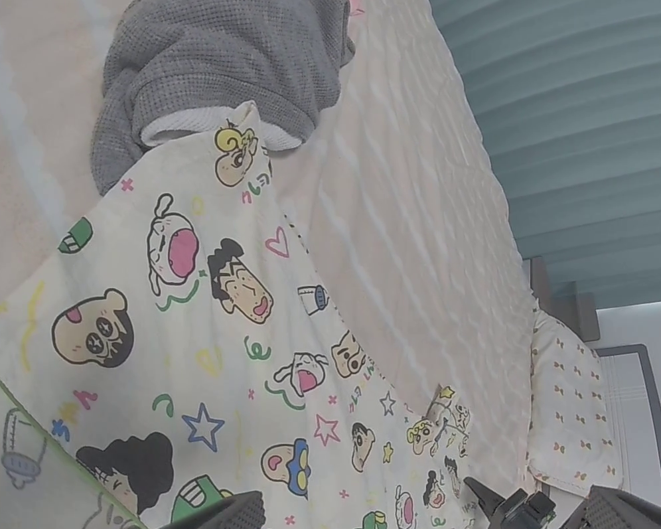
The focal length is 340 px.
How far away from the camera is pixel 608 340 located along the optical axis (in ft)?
3.922

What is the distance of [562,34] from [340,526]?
4.885ft

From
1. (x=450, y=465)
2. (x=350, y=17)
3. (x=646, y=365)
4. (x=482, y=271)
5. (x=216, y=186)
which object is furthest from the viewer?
(x=646, y=365)

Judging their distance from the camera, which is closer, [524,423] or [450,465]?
[450,465]

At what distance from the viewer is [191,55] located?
0.187m

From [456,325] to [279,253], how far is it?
0.384 meters

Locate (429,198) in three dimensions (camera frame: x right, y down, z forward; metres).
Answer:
(0.162, -0.115, 0.566)

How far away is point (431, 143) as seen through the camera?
2.070 ft

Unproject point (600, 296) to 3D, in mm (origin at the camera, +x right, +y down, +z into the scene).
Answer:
(1349, 118, 1391)

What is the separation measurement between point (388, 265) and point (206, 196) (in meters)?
0.247

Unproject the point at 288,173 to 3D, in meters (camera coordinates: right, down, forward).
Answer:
(-0.039, -0.081, 0.316)

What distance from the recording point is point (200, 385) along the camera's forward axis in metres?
0.201

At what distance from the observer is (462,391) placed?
19.78 inches

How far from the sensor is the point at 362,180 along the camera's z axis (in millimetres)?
417

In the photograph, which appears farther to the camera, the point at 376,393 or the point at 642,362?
the point at 642,362

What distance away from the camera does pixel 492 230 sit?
880mm

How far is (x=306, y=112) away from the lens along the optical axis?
0.290 m

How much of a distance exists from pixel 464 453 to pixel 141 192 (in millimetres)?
526

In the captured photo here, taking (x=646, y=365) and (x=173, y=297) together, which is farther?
(x=646, y=365)

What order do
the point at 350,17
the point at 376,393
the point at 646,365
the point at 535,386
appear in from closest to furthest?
1. the point at 376,393
2. the point at 350,17
3. the point at 535,386
4. the point at 646,365

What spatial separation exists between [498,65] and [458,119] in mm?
529

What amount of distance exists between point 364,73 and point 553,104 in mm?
1036

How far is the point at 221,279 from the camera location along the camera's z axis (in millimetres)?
234
